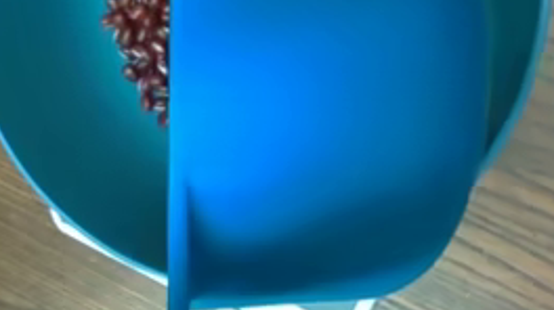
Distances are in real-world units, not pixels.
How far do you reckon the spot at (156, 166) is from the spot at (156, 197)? 17 millimeters
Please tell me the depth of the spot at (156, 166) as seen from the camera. 246 millimeters
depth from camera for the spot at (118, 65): 253 millimeters
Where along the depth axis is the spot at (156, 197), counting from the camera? 234 millimeters
